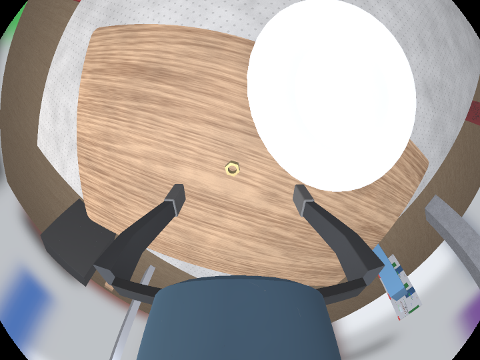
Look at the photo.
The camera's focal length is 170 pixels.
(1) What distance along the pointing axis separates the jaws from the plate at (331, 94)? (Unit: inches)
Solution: 2.4 inches
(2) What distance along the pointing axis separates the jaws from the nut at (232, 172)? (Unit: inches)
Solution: 2.6 inches
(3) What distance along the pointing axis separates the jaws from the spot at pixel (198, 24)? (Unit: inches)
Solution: 2.8 inches
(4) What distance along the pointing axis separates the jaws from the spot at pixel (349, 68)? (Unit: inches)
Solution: 2.3 inches
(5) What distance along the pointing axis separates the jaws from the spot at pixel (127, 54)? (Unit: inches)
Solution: 2.9 inches
